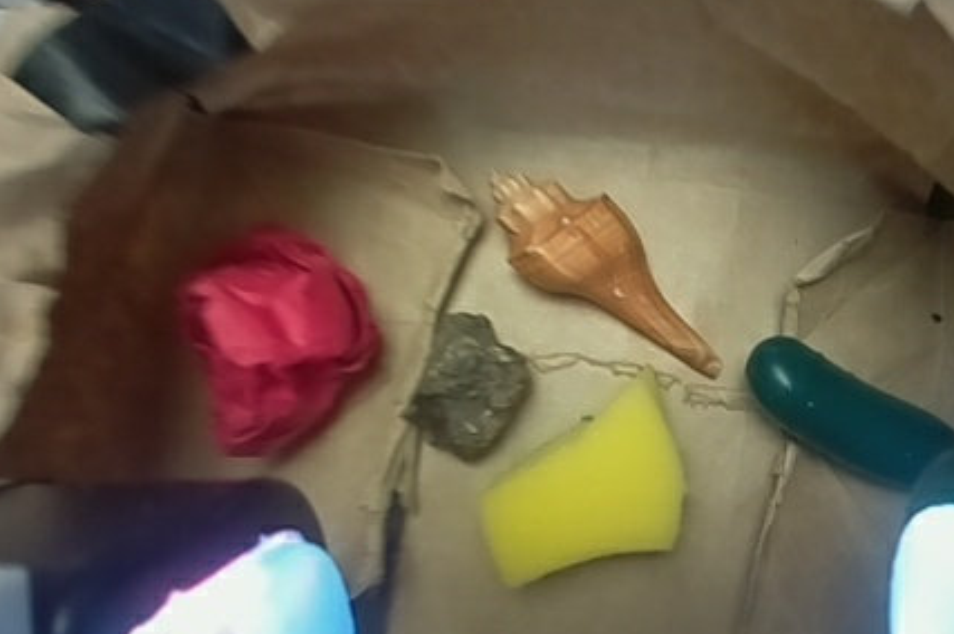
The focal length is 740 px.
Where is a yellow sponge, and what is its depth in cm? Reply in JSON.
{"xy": [597, 492], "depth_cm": 19.0}
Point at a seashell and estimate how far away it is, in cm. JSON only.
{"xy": [570, 246], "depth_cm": 20.4}
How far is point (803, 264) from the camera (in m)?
0.230
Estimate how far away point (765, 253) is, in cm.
23.0
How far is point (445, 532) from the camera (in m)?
0.214
